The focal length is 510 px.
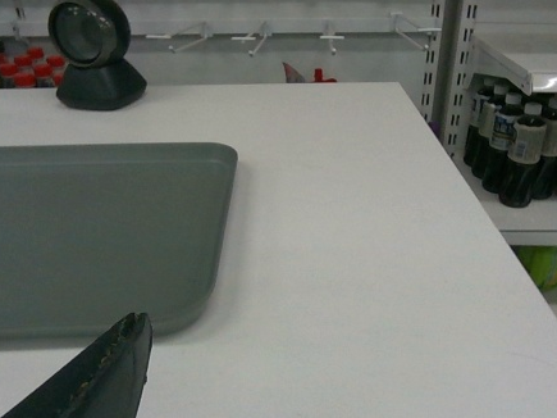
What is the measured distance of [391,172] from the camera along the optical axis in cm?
48.6

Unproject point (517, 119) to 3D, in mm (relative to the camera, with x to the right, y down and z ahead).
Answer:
(462, -172, 961)

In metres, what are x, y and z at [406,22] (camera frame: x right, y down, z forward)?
(0.273, -0.398, 1.078)

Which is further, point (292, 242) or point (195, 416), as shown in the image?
point (292, 242)

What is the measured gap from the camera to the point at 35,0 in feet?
3.599

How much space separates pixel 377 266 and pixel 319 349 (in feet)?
0.298

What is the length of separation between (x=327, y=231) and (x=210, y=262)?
9.7 centimetres

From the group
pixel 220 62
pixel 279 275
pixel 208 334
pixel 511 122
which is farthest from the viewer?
pixel 220 62

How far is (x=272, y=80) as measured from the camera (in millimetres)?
1163

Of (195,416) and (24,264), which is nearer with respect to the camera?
(195,416)

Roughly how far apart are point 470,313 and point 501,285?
0.040 m

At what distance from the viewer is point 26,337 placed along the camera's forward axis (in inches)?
11.88

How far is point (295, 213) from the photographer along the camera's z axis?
42.2 centimetres

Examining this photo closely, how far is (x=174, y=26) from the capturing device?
1108mm

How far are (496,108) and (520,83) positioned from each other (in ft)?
0.677

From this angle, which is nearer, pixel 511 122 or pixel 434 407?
pixel 434 407

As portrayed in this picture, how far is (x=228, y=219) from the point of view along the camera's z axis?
415mm

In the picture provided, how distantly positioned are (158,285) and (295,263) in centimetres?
9.4

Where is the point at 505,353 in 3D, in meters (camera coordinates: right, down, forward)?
(0.128, 0.082, 0.281)

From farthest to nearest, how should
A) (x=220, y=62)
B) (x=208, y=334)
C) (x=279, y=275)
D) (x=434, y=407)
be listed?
(x=220, y=62)
(x=279, y=275)
(x=208, y=334)
(x=434, y=407)

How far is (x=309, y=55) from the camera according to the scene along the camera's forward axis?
1133 mm

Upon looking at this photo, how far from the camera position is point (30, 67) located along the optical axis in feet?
3.380

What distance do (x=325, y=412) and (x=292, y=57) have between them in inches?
38.89
